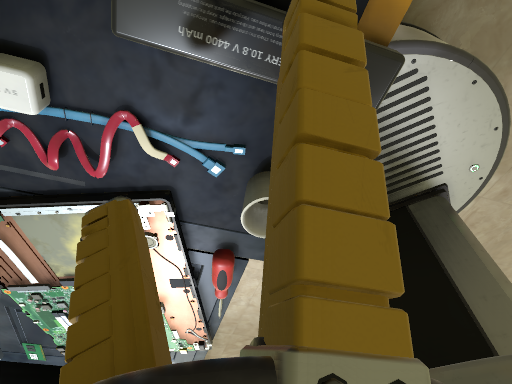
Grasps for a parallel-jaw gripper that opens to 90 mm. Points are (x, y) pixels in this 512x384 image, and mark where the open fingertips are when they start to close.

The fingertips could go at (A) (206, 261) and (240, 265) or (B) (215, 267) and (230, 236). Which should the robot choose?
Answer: A

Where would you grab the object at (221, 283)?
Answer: [[204, 270], [241, 271]]

